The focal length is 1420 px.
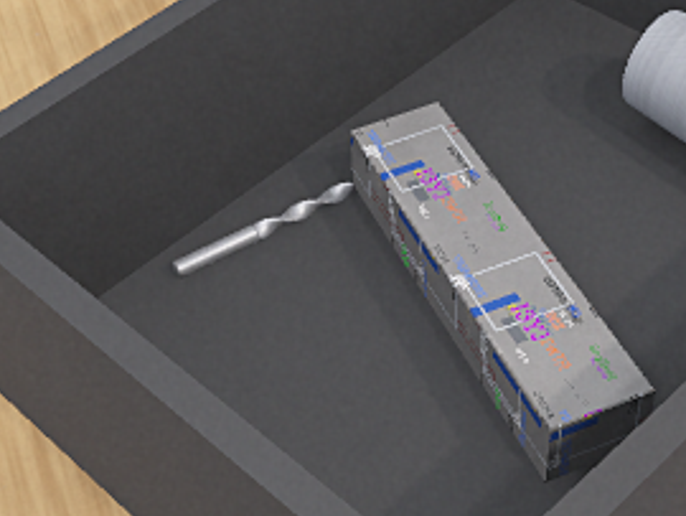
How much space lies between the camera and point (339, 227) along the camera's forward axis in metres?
0.688

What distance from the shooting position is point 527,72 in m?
0.759

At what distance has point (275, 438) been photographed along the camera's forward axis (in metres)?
0.603

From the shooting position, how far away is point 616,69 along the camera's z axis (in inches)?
29.78

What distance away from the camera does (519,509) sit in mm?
573

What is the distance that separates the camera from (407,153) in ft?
2.187

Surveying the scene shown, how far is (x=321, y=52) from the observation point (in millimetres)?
696

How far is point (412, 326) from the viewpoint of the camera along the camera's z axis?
25.27 inches

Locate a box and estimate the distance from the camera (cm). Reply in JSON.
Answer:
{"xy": [499, 293], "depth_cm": 60.4}
